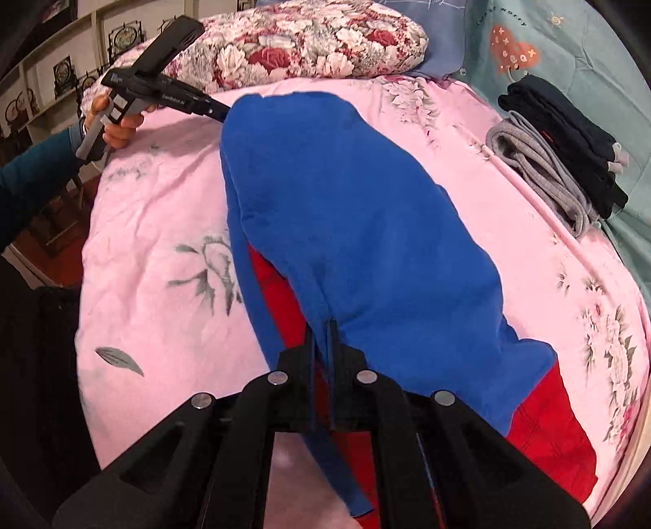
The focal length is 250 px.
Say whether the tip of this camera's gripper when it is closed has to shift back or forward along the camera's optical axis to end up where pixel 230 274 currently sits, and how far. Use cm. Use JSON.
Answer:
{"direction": "forward", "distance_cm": 3.6}

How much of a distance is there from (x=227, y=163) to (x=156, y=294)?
0.380 feet

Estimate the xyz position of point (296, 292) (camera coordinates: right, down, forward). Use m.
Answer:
(-0.014, 0.014, 0.139)

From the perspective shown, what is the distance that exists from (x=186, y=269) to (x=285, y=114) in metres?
0.174

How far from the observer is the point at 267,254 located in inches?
5.98

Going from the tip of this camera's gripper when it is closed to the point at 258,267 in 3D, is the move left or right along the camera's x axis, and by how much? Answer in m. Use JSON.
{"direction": "left", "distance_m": 0.041}

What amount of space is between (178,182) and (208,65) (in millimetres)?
320

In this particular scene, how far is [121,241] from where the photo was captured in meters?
0.161

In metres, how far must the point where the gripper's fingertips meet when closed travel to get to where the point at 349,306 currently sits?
0.022

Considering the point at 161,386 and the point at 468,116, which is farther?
the point at 468,116

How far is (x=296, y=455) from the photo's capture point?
108 mm

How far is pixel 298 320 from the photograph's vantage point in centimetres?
13.7

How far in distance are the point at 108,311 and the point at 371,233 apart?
7.62 inches

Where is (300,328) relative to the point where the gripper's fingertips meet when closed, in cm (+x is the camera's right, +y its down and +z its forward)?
(-1.3, -0.3, 0.5)

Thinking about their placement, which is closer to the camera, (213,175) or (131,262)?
(131,262)

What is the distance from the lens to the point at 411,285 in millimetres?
156

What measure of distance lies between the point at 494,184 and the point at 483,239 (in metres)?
0.131

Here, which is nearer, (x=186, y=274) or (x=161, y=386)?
(x=161, y=386)

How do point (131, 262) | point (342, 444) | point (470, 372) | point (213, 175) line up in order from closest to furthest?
point (342, 444) → point (470, 372) → point (131, 262) → point (213, 175)

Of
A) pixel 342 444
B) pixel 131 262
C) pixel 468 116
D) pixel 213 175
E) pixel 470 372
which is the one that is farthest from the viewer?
pixel 468 116

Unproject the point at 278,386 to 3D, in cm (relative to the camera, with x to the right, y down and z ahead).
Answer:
(-1.4, 3.8, 7.3)

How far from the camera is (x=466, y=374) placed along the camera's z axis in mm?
129

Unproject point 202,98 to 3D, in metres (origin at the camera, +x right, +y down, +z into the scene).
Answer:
(-0.136, -0.192, 0.216)

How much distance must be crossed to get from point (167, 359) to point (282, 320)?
0.077m

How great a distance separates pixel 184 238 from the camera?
0.176m

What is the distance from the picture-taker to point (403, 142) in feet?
1.019

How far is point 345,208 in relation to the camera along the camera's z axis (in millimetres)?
172
